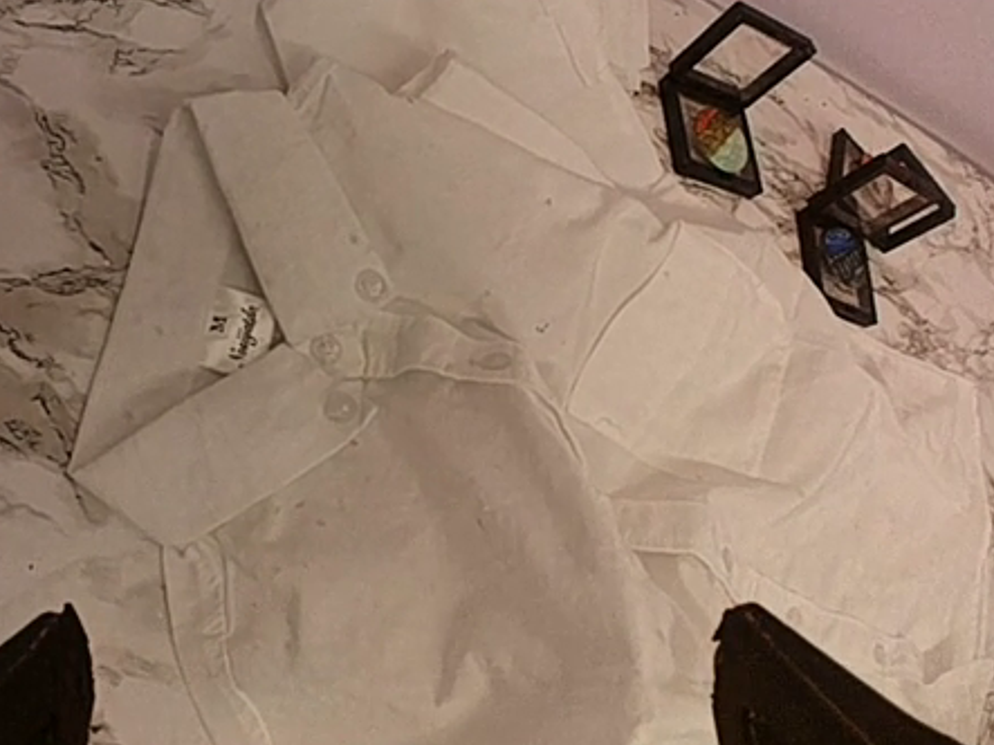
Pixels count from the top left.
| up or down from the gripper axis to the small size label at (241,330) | down |
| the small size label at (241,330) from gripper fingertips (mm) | 206 |
